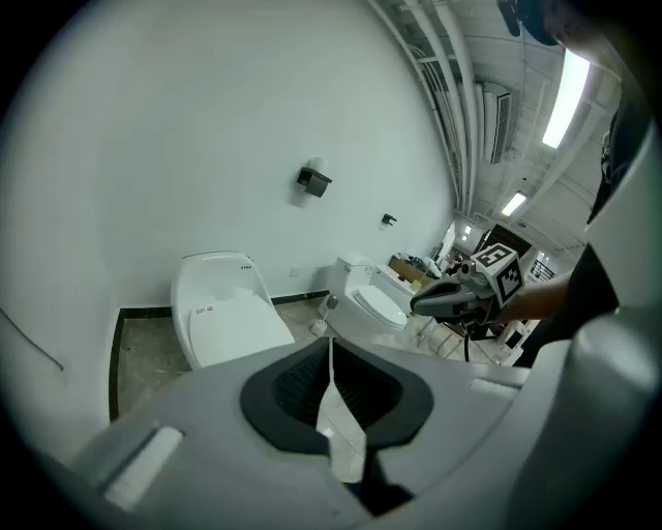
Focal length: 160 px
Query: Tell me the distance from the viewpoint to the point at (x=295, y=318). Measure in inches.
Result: Around 51.7 inches.
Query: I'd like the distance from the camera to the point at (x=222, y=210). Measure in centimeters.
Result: 71.4 centimeters.
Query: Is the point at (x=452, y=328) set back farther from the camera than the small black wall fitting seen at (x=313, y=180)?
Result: yes
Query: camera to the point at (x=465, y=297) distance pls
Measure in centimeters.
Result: 20.5 centimeters or so.
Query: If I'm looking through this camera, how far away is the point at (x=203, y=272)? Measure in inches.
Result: 20.8 inches.
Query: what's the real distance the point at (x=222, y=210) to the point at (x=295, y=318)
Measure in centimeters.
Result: Straight line: 100.9 centimeters.
